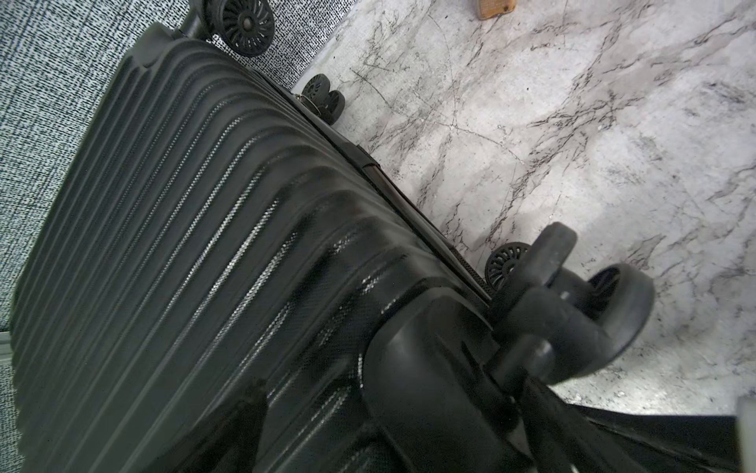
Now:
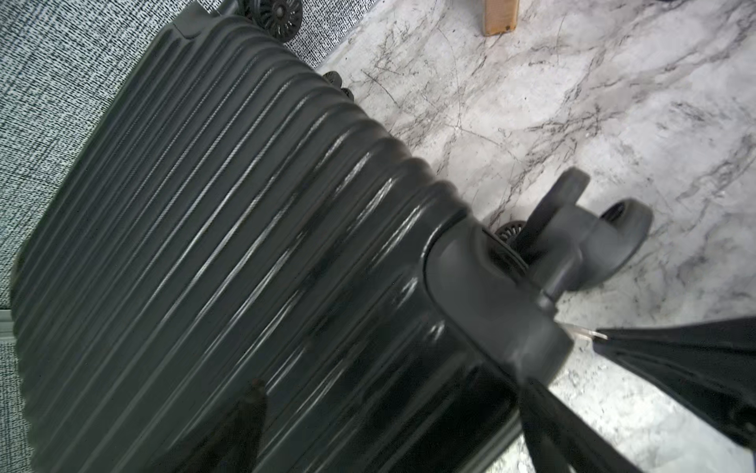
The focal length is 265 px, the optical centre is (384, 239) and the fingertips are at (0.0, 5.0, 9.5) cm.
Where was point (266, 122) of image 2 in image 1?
[212, 168]
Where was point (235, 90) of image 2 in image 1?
[185, 128]
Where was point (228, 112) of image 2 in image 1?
[179, 153]
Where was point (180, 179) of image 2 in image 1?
[141, 224]
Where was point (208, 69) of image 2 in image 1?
[162, 104]
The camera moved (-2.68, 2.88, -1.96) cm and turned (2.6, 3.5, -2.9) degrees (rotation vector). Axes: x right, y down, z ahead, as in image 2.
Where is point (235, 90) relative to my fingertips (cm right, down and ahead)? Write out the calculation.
In image 1: (185, 128)
Lens distortion: small
With the camera's turn undone = (185, 128) rotated by (-2.6, -3.5, 2.9) degrees = (169, 126)
Shift in x = 169 − 235 = -66 px
Pixels from centre = 169 − 384 = -215 px
Depth = (focal length × move right − pixels from centre × move ahead) / shift = (265 × (-2.68) − (-215) × (-1.96)) / (-66) = (-710.2 − 421.4) / (-66) = -1131.6 / (-66) = 17.1 cm
Right of the camera ≈ -9.6 cm
Down from the camera ≈ -9.1 cm
Offset = (right, down, depth) − fingertips = (-9.6, -9.1, 17.1) − (0.0, 5.0, 9.5) = (-9.6, -14.1, 7.6) cm
If I closed now, would that point be between the fingertips? no
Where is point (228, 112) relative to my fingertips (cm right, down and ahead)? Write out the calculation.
In image 1: (179, 153)
Lens distortion: small
With the camera's turn undone = (179, 153) rotated by (-2.6, -3.5, 2.9) degrees = (160, 151)
Shift in x = 160 − 228 = -68 px
Pixels from centre = 160 − 384 = -224 px
Depth = (focal length × move right − pixels from centre × move ahead) / shift = (265 × (-2.68) − (-224) × (-1.96)) / (-68) = (-710.2 − 439.04) / (-68) = -1149.24 / (-68) = 16.9 cm
Right of the camera ≈ -10.0 cm
Down from the camera ≈ -7.6 cm
Offset = (right, down, depth) − fingertips = (-10.0, -7.6, 16.9) − (0.0, 5.0, 9.5) = (-10.0, -12.6, 7.4) cm
If I closed now, would that point be between the fingertips? no
